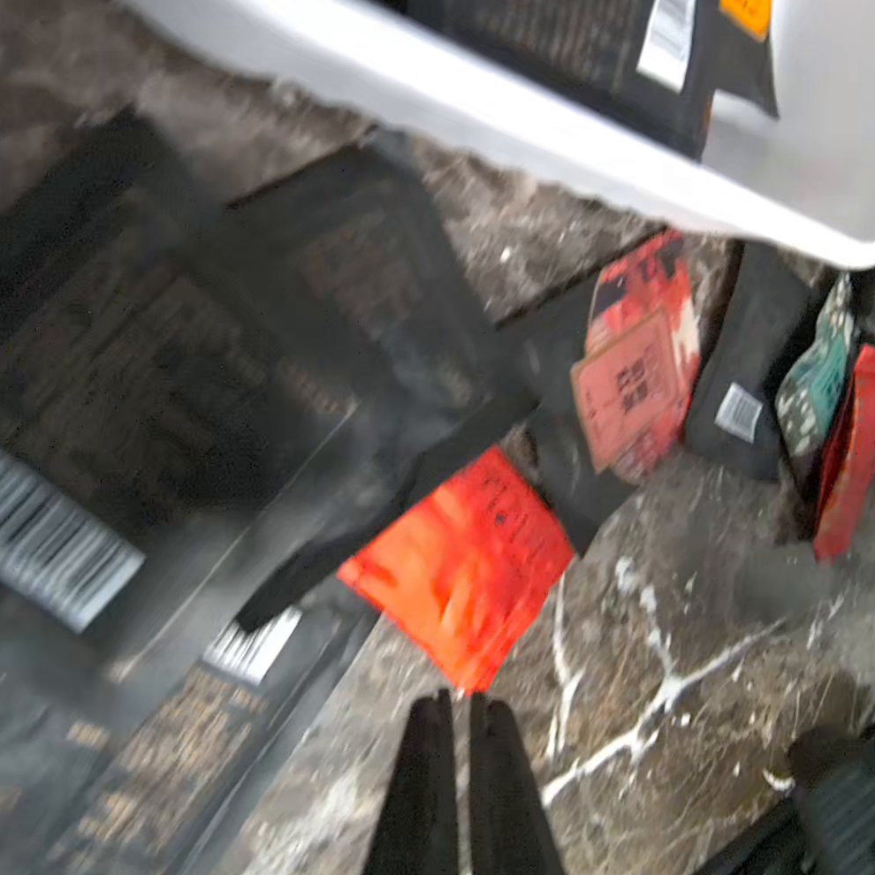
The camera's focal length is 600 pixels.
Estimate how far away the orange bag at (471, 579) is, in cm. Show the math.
True size ≈ 5.4 cm
Edge pixels: (406, 633), (551, 514)
Size in pixels = √((551 - 406)² + (633 - 514)²) = 188 px
Depth = focal length · true size / size in pixels = 600 · 5.4 / 188 = 17.2 cm
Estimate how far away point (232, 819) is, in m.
0.140
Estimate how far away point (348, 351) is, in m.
0.132
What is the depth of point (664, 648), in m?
0.256
